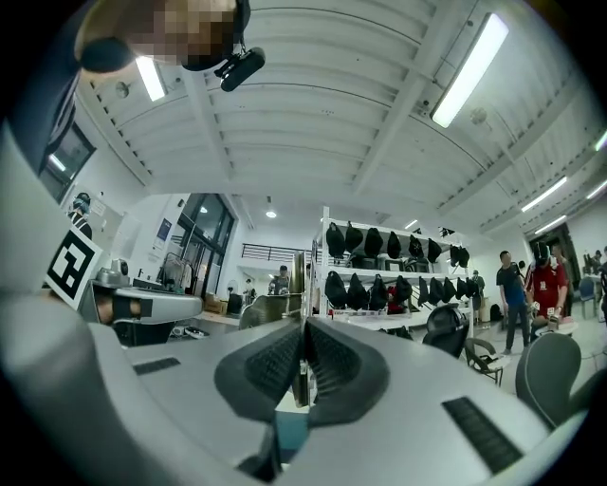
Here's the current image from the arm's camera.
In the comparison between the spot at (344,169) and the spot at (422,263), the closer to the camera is the spot at (422,263).
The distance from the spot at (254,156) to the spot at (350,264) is 188 cm.
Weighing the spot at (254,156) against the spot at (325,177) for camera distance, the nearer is the spot at (254,156).
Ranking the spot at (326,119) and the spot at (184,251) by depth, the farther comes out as the spot at (184,251).
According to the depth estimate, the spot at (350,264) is 134 cm from the camera.
